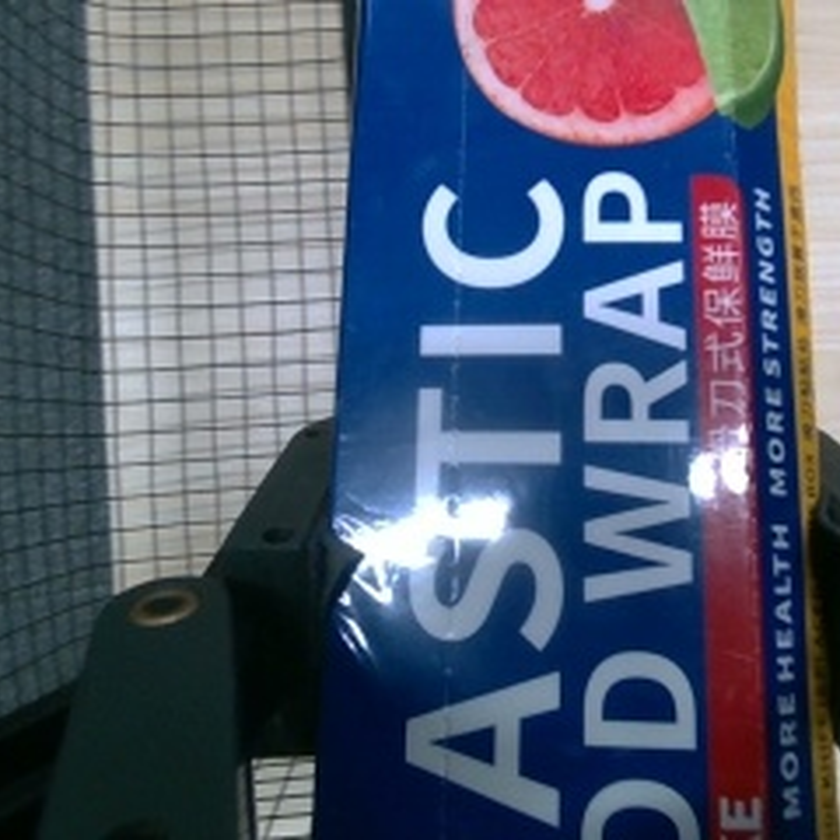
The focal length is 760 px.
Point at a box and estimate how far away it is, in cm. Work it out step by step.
Location: (575, 694)
Edge pixels: (337, 420), (810, 420)
Apparent size = 810 - 337 = 473 px
True size ≈ 4.9 cm
Depth = focal length * true size / apparent size = 760 * 4.9 / 473 = 7.9 cm
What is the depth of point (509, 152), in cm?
8.3
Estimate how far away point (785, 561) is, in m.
0.075
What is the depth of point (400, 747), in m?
0.073
